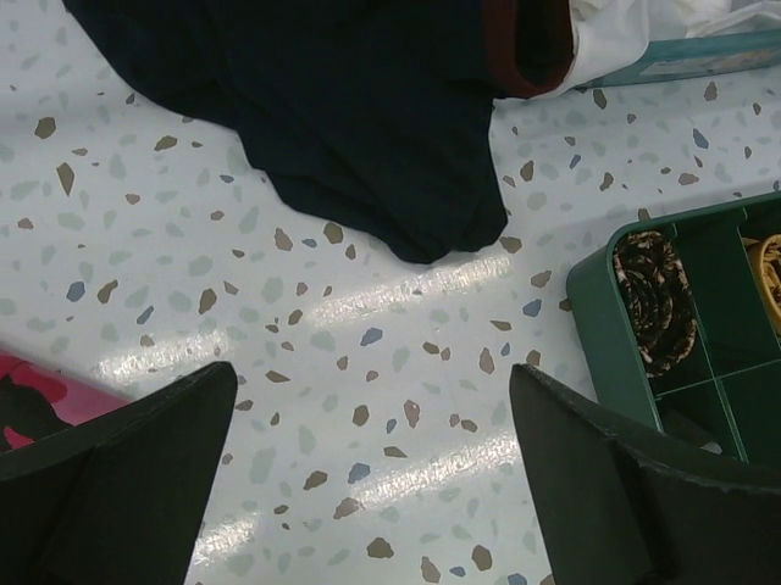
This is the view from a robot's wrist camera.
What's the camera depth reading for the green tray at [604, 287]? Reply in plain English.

The green tray at [604, 287] appears at a camera distance of 32.6 centimeters.

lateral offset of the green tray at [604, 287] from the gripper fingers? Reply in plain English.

Relative to the jaws, the side-to-side position of the green tray at [604, 287] is 15.1 centimeters right.

